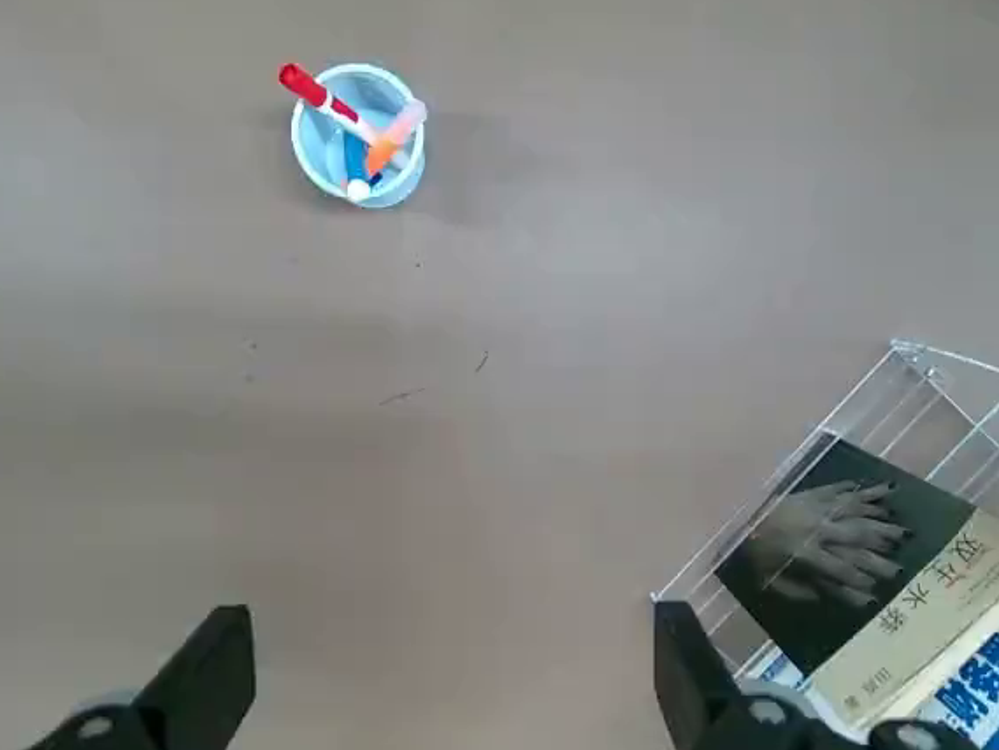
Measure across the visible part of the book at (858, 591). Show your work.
Physical size: about 16.3 cm
Endpoints: (794, 664), (947, 493)
Size in the image = sqrt((947 - 794)^2 + (664 - 493)^2) = 229 px
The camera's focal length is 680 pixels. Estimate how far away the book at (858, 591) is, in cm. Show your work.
Distance from the camera = focal length * physical size / size in the image = 680 * 16.3 / 229 = 48.4 cm
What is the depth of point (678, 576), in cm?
61.4
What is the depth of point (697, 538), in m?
0.61
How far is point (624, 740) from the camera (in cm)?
63.4
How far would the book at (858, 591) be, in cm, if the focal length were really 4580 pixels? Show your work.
Distance from the camera = focal length * physical size / size in the image = 4580 * 16.3 / 229 = 326.0 cm
